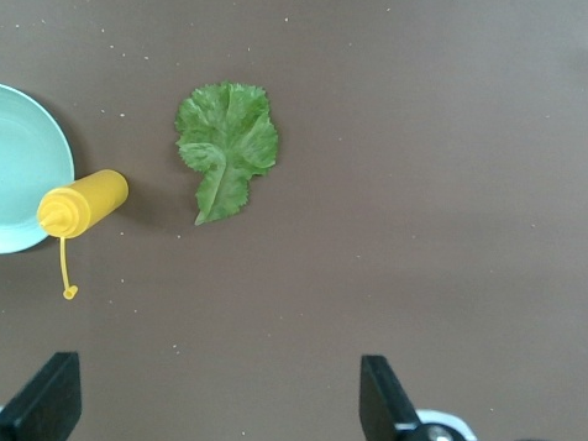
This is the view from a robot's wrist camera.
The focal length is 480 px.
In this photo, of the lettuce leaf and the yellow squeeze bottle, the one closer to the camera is the yellow squeeze bottle.
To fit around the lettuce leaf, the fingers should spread 10.9 cm.
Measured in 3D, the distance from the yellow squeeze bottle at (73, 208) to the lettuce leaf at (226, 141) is 19.4 cm.
